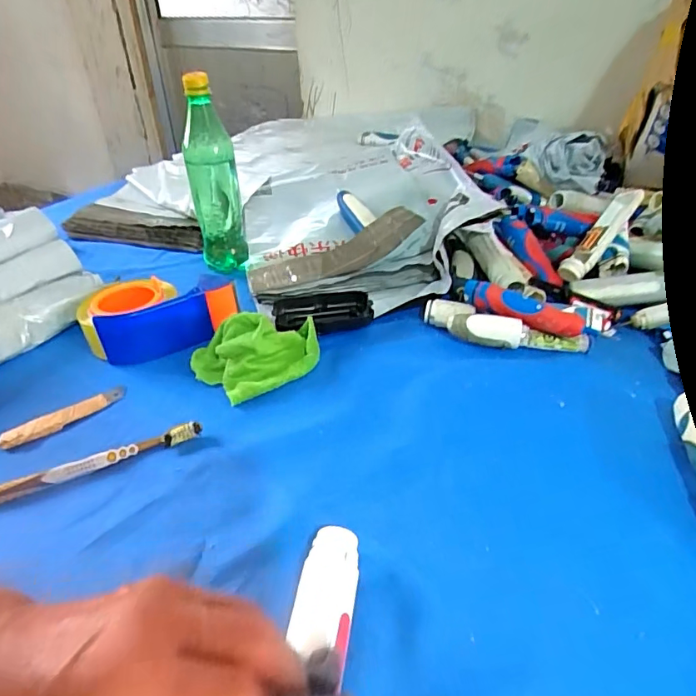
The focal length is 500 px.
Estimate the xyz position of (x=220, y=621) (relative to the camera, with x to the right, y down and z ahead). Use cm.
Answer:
(-5.6, 11.9, 21.8)

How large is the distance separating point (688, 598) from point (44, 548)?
0.443 metres

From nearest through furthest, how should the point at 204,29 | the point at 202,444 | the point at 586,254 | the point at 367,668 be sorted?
the point at 367,668 → the point at 202,444 → the point at 586,254 → the point at 204,29

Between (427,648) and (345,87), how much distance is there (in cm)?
132.8

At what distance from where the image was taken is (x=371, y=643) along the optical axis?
299mm

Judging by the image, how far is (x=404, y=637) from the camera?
30.3 cm

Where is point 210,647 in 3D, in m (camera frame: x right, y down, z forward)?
(-0.058, 0.125, 0.209)

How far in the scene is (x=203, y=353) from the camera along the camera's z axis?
0.521m

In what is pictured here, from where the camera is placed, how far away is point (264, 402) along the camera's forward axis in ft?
1.589

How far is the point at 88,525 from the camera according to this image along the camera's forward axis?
1.254 feet

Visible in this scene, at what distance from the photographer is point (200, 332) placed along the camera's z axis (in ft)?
1.822

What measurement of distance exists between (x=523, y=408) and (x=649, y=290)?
23.6cm

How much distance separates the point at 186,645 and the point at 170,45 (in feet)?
6.931

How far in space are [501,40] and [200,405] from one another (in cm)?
99.0

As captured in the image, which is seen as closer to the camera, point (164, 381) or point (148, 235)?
point (164, 381)

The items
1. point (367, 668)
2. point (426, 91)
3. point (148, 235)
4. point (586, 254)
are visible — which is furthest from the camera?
point (426, 91)

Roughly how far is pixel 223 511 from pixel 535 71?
1.149m

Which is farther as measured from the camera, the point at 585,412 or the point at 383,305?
the point at 383,305

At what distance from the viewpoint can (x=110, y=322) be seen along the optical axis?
1.697ft

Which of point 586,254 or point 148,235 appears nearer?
point 586,254

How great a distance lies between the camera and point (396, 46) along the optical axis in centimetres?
119.8

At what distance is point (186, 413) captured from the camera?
477 mm

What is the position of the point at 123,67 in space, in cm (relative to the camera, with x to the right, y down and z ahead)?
(-85.7, -107.3, 190.9)
